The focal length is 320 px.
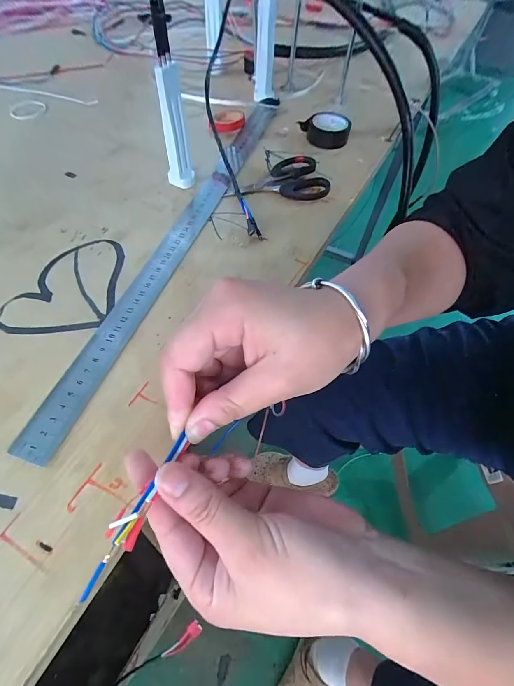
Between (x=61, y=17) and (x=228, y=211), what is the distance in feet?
2.277

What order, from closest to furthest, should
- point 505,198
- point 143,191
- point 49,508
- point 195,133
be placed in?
point 49,508, point 505,198, point 143,191, point 195,133

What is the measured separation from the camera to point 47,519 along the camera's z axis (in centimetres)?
16.9

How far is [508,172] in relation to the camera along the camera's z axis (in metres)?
0.252

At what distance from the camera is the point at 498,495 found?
512 mm

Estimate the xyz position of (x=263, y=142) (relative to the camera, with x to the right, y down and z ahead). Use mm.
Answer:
(6, -246, 424)

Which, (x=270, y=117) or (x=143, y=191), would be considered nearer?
(x=143, y=191)

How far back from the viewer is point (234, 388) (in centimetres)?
16.6

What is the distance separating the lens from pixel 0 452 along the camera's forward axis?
187mm

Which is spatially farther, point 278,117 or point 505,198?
point 278,117

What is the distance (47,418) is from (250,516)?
0.152 meters

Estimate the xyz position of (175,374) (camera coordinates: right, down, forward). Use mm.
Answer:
(-43, 18, 161)

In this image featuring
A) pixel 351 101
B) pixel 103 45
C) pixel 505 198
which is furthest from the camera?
pixel 103 45

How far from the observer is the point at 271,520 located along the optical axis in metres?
0.148

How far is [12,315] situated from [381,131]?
1.610 ft

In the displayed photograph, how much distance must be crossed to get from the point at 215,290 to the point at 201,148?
0.347 m

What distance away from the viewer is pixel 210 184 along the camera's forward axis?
0.366 m

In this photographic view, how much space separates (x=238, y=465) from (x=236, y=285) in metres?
0.099

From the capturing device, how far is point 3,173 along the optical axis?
35.5cm

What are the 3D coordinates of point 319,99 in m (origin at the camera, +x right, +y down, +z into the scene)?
(0.090, -0.351, 0.510)

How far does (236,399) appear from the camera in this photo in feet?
0.539

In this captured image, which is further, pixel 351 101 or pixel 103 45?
pixel 103 45

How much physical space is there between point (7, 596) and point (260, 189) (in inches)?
15.42
